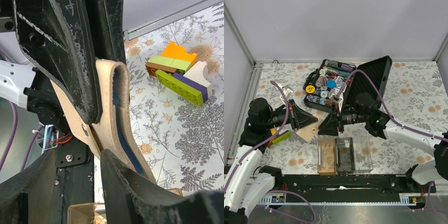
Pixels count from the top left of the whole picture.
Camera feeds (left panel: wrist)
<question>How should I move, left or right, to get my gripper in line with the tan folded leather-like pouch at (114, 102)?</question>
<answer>right</answer>
